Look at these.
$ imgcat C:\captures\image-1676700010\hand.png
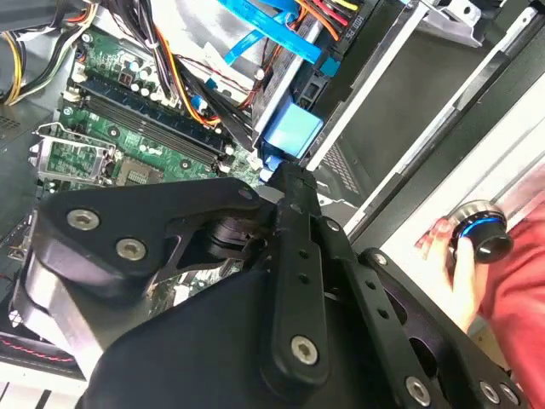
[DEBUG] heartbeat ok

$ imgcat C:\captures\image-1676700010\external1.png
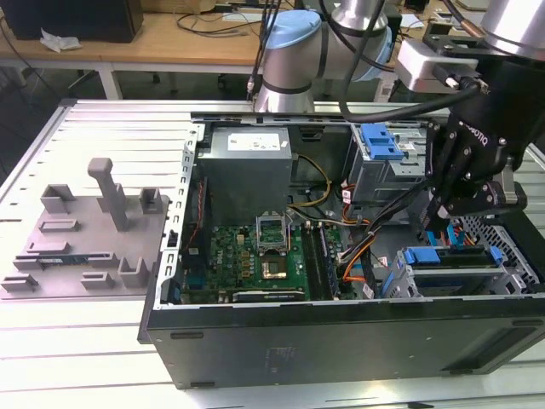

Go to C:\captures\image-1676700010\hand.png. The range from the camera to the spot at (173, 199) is 9.1 centimeters.
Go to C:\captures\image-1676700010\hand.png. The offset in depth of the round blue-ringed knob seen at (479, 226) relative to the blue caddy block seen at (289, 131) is 20.8 centimeters.
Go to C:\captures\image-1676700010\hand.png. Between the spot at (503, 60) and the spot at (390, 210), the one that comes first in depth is the spot at (503, 60).
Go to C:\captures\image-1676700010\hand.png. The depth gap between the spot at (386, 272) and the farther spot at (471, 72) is 6.3 centimeters.
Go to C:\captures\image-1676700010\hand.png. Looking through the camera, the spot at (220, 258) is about 11.0 centimeters away.
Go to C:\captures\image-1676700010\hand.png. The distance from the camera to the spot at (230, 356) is 6.2 centimeters.
